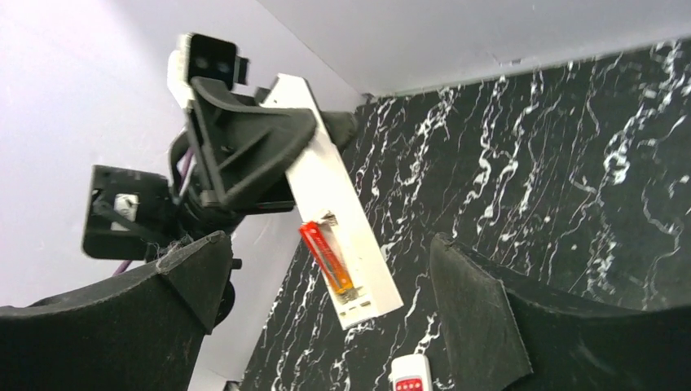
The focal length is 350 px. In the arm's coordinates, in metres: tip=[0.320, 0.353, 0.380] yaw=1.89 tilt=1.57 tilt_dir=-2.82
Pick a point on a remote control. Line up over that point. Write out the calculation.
Remote control: at (415, 371)
Going straight down, the gripper lands at: (593, 378)
Offset right in the image ~ -0.194 m
Offset up in the image ~ 0.039 m
Image right, in the arm's axes = (cos(yaw), sin(yaw)) = (cos(1.89), sin(1.89)) = (-0.314, 0.949)
Image up, in the arm's axes = (-sin(yaw), cos(yaw)) = (-0.949, -0.314)
Move = offset right * image right + offset up * image up = -0.194 * (-0.314, 0.949) + 0.039 * (-0.949, -0.314) = (0.024, -0.196) m
Target = tip + move = (0.320, 0.353) + (0.024, -0.196) = (0.344, 0.157) m
Length of the move = sqrt(0.024**2 + (-0.196)**2) = 0.197 m
Lined up already (within 0.02 m)? 0.197 >= 0.02, so no
